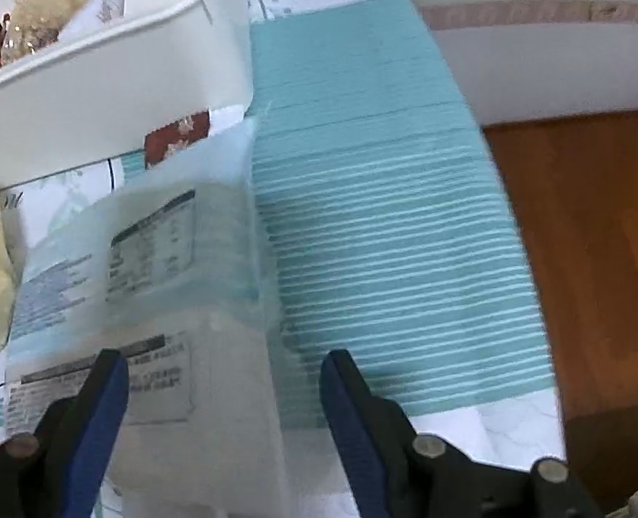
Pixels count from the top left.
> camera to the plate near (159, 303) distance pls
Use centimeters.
not found
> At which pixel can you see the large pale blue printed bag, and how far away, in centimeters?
(150, 267), 13.4 centimeters
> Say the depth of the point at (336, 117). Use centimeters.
21.2 centimeters
